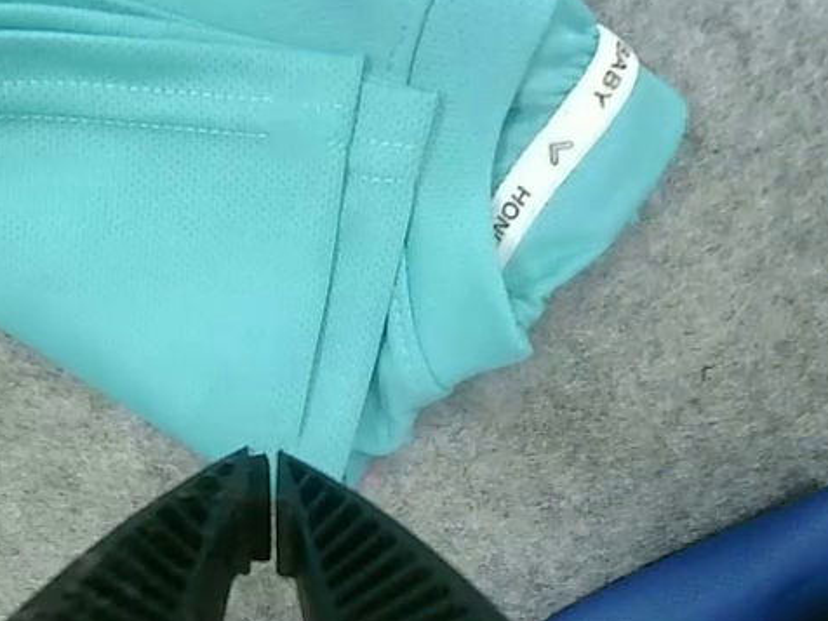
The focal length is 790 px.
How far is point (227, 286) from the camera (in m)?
0.169
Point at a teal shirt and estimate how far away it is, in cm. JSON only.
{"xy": [207, 180], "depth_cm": 16.3}
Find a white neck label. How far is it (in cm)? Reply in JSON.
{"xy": [581, 119], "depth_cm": 16.0}
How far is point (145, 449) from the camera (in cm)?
20.0
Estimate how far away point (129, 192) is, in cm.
16.4
